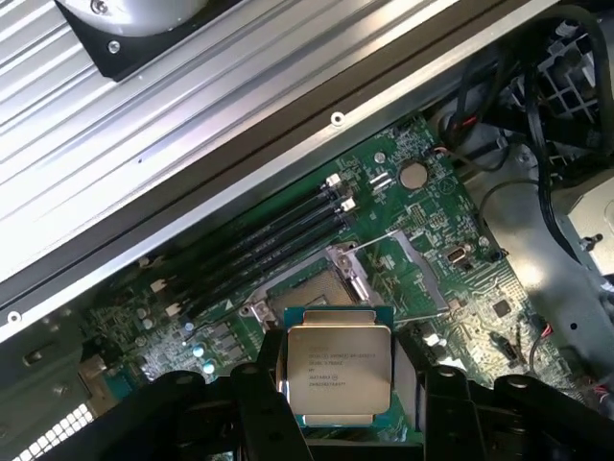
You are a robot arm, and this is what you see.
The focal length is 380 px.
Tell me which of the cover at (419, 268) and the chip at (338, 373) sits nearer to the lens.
The chip, by the look of it.
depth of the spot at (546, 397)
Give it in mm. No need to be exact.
Depth: 91 millimeters.
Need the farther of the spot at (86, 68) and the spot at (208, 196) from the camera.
It's the spot at (86, 68).
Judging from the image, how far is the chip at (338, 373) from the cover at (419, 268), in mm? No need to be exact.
Looks like 161 millimeters.
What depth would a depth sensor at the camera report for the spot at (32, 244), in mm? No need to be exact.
The camera is 314 millimeters from the spot at (32, 244).
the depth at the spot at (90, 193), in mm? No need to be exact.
Somewhere near 311 millimeters.
